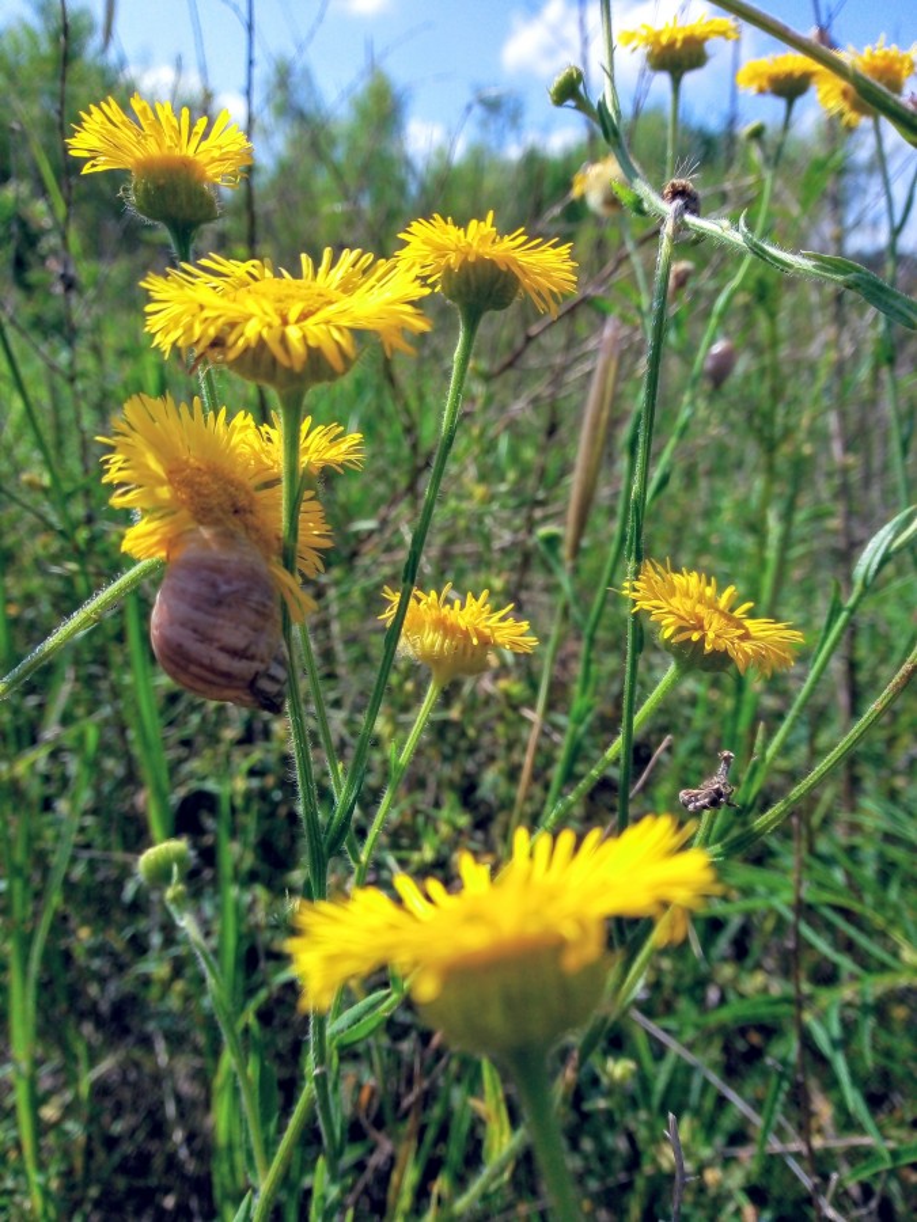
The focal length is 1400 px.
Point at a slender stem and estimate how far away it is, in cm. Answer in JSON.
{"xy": [640, 503], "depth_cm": 15.1}
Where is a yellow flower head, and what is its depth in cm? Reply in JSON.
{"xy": [501, 933], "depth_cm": 10.1}
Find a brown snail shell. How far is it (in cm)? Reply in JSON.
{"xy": [220, 622], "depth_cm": 12.7}
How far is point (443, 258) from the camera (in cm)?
15.0
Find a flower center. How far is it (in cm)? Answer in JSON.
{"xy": [220, 501], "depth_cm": 13.5}
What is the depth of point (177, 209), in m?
0.16
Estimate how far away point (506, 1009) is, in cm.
10.2
